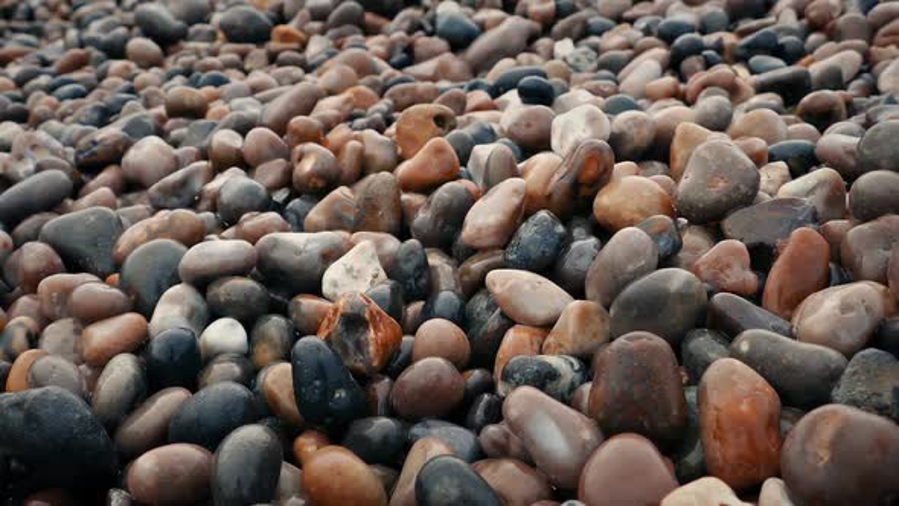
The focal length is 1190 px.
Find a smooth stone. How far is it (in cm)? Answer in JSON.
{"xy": [739, 424], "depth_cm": 45.8}
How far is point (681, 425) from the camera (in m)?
0.474
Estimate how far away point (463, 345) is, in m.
0.553
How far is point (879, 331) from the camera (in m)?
0.490
